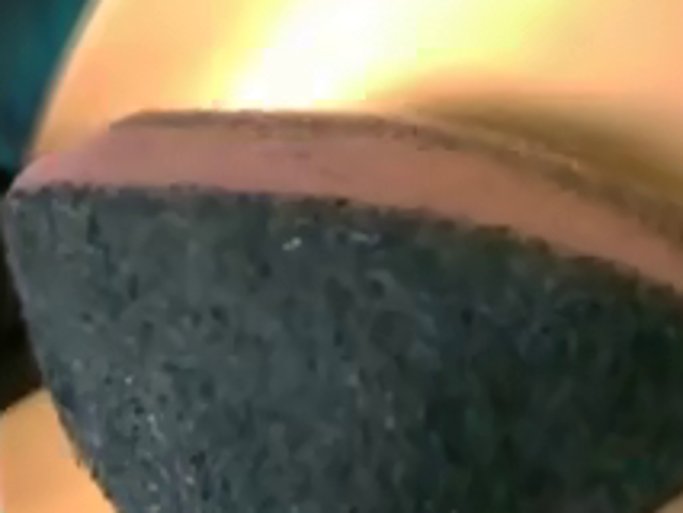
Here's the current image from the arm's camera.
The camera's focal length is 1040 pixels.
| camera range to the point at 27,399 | 14.5cm. |
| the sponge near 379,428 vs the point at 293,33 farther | The point at 293,33. |
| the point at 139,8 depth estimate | 11.7cm. |
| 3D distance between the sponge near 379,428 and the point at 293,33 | 6.2cm. |
